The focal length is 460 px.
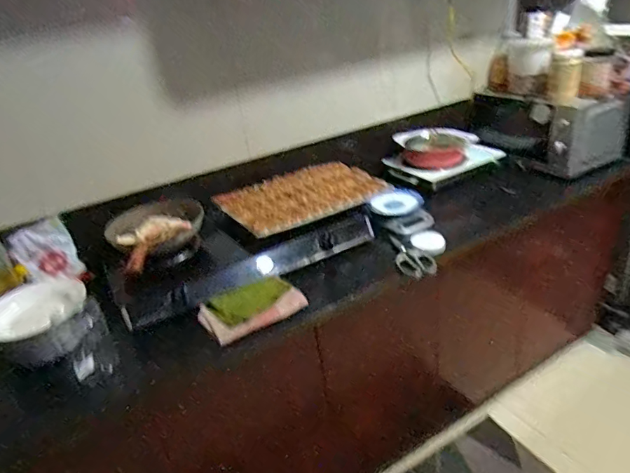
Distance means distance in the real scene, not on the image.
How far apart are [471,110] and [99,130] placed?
4.310 feet

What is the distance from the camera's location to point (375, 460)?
5.252ft

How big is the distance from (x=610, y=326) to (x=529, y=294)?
584mm

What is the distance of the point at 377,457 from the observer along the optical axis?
1601mm

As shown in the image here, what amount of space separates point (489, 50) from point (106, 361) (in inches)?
67.40

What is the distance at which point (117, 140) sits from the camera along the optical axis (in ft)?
4.86

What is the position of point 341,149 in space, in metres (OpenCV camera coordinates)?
(0.103, -0.332, 1.762)

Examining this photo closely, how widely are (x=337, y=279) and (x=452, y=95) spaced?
99.2 centimetres

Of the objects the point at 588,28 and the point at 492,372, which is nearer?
the point at 588,28

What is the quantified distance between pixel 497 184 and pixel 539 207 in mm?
168

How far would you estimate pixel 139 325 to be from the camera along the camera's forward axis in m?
1.09

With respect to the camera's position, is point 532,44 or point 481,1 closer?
point 532,44

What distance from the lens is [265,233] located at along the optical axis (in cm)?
120.1

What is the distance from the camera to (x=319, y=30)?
1.56 m

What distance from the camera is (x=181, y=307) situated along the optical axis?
1121 mm

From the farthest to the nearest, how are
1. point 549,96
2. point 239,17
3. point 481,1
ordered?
point 481,1, point 549,96, point 239,17

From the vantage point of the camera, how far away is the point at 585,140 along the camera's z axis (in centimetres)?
151.8

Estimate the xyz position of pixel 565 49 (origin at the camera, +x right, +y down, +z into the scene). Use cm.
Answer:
(80.5, -59.9, 145.8)

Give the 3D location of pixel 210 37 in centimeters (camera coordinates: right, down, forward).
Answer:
(-30.8, -58.8, 137.1)

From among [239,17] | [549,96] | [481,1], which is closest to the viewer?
[239,17]

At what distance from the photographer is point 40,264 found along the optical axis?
1.31m

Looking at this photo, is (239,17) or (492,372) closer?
(239,17)

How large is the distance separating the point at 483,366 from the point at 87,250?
1447mm
